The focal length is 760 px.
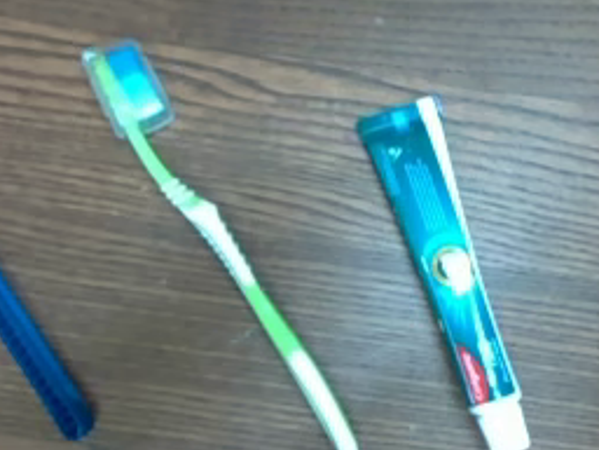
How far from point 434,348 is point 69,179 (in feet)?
0.523

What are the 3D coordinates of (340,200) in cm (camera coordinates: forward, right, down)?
(31.1, 1.7, -1.0)

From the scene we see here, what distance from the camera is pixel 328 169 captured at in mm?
312

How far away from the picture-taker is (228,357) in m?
0.307

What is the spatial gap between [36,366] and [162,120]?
105 millimetres

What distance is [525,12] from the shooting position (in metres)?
0.316

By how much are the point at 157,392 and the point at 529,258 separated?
0.523 feet

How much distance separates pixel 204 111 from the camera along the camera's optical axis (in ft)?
1.037

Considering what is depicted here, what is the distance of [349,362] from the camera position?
0.306m

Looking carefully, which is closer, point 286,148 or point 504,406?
point 504,406

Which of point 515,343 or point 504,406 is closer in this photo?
point 504,406

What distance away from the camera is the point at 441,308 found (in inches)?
11.47

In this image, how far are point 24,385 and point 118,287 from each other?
2.03 inches

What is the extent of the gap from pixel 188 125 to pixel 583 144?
0.163 metres

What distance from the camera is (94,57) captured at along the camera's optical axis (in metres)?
0.306

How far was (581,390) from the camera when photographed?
0.302 m

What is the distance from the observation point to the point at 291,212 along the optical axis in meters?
0.312

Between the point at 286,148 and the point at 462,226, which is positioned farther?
the point at 286,148

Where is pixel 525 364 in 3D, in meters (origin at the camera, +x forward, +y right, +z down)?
(0.303, 0.094, 0.058)

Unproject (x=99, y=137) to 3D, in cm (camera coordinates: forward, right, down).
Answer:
(31.6, -7.7, -3.4)

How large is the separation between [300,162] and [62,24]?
0.355 feet
